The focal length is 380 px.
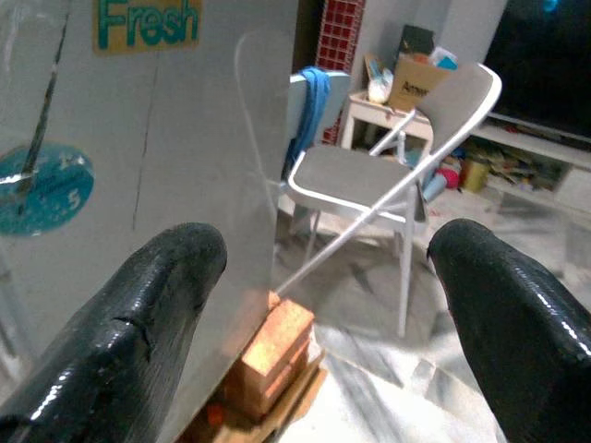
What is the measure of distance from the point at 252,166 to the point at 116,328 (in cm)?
51.8

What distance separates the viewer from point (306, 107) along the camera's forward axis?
3.486 ft

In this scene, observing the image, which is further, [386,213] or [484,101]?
[386,213]

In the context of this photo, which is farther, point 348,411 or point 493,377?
point 348,411

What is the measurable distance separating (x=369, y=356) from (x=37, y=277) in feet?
2.93

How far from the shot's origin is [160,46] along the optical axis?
0.32m

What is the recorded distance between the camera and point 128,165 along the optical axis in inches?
12.95

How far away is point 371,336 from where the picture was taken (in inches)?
41.93

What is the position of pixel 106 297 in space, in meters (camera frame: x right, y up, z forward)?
(-0.032, -0.014, 0.064)

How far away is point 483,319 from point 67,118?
285 millimetres

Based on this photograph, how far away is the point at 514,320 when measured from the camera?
0.07m

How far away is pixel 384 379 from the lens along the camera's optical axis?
95.8cm

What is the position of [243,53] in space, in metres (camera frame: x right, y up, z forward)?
(-0.061, 0.197, 0.446)

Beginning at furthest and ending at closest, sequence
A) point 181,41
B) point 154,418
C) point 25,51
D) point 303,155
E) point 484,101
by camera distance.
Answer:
point 303,155, point 484,101, point 181,41, point 25,51, point 154,418

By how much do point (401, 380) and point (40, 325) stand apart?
2.899 ft

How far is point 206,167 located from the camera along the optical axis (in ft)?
1.46

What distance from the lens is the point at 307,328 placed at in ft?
2.79

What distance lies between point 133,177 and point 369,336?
89.3 cm

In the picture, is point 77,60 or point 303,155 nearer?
point 77,60

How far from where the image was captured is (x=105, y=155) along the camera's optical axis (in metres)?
0.30

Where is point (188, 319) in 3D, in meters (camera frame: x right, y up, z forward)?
(-0.023, -0.022, 0.082)

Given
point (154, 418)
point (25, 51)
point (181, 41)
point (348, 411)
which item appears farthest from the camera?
point (348, 411)

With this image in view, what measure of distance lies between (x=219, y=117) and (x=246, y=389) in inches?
23.20
